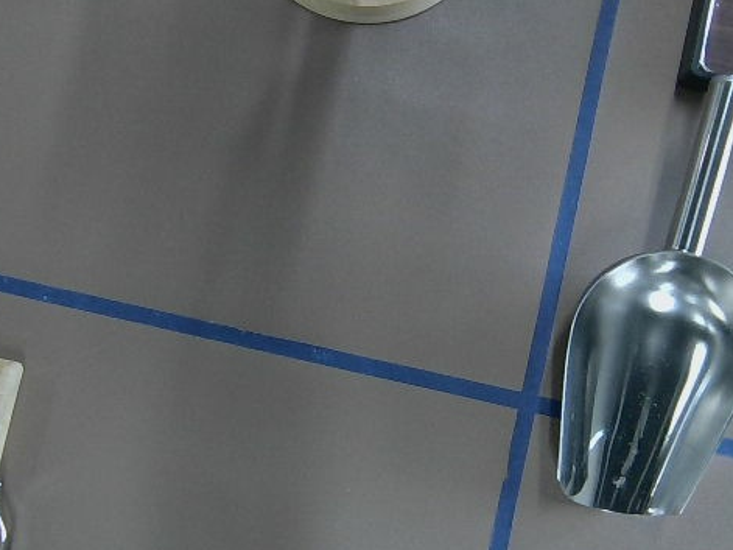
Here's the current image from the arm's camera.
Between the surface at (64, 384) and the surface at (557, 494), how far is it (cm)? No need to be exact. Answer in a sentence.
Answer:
distance from the surface at (557, 494) to the surface at (64, 384) is roughly 29 centimeters
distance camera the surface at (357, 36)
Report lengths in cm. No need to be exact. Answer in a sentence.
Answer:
The camera depth at the surface at (357, 36) is 44 centimeters.
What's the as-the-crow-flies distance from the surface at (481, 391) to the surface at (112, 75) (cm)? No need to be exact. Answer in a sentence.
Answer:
A straight line from the surface at (481, 391) to the surface at (112, 75) would be 29 centimeters long.
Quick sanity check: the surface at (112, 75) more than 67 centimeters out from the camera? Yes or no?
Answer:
No.
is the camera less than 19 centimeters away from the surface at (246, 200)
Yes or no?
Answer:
No.
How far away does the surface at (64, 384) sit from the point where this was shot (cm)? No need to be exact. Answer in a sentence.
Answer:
Measured from the camera, the surface at (64, 384) is 41 centimeters away.
